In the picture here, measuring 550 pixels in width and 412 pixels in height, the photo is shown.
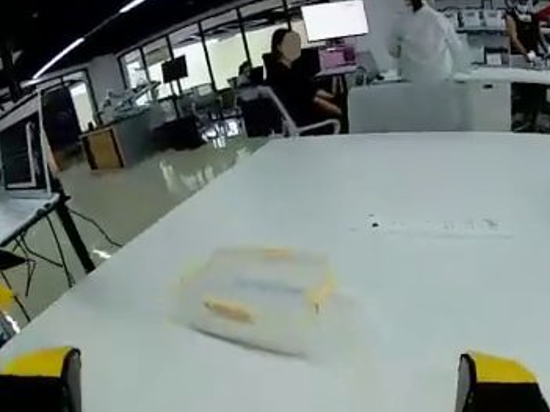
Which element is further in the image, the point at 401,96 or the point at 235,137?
the point at 235,137

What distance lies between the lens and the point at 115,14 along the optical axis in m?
4.166

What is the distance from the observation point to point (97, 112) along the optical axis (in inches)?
206.15

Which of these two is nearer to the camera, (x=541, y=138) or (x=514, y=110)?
(x=541, y=138)

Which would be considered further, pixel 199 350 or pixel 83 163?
pixel 83 163

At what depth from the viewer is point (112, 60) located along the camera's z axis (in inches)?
220.29

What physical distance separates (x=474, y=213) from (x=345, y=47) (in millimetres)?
2775

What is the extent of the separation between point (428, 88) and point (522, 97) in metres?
2.500

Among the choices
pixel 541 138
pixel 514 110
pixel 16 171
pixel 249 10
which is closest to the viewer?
pixel 16 171

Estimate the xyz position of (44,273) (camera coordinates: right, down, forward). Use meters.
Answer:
(-1.903, 0.579, 2.215)

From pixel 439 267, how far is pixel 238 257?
324mm

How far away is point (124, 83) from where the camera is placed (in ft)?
18.687

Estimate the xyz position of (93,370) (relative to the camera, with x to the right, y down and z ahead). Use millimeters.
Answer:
(-242, 224, 355)

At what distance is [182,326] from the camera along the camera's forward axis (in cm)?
42.1

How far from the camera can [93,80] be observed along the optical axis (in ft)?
18.071

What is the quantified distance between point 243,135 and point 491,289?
4854 mm

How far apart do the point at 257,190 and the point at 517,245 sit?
598mm

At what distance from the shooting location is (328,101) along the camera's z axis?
230.0 cm

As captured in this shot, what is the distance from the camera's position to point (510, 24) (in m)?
2.759

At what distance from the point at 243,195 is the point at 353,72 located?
107.43 inches

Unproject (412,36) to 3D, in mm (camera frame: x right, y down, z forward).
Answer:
(1008, -1213, 2009)

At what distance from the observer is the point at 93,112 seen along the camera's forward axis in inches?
220.70

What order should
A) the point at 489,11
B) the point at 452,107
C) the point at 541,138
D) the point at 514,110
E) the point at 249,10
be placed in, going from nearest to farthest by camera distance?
the point at 541,138, the point at 452,107, the point at 514,110, the point at 489,11, the point at 249,10
